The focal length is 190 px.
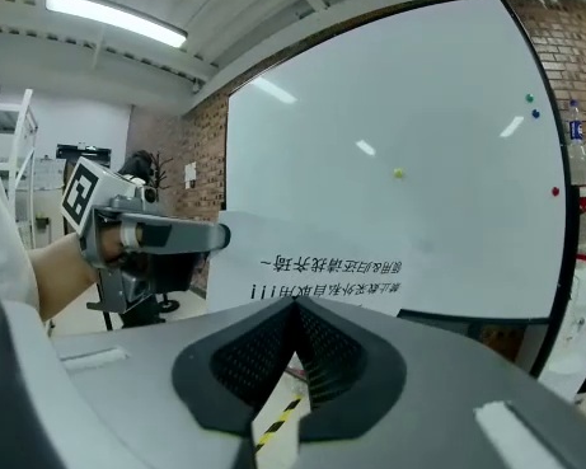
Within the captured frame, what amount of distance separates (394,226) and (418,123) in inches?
10.16

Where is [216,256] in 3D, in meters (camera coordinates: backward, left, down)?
(-0.202, 0.082, 0.025)

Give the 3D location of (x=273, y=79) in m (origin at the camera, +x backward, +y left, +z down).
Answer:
(-0.595, 0.080, -0.595)

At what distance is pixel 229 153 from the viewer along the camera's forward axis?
0.810m

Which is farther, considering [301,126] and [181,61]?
[181,61]

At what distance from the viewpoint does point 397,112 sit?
37.7 cm

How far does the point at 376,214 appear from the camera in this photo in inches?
18.02

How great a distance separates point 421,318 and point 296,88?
793 millimetres

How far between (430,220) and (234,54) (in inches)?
93.68

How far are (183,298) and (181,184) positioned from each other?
143.2cm

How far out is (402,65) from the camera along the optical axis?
33.5cm

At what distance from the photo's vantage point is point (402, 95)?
14.12 inches

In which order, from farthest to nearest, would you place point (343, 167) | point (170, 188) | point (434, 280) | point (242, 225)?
point (170, 188) > point (343, 167) > point (434, 280) > point (242, 225)

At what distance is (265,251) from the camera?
199 mm

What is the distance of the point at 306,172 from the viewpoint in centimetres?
56.9

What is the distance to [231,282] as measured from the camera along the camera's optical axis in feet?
0.682

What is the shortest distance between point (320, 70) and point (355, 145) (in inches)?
11.70

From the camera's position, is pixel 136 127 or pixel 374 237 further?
pixel 136 127

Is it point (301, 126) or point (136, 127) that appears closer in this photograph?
point (301, 126)

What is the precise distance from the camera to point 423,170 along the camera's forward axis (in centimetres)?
36.9

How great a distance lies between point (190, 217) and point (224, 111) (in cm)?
129.4

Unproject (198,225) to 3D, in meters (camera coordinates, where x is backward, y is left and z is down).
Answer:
(-0.180, 0.093, -0.007)

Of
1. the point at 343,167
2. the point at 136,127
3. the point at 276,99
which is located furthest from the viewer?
the point at 136,127
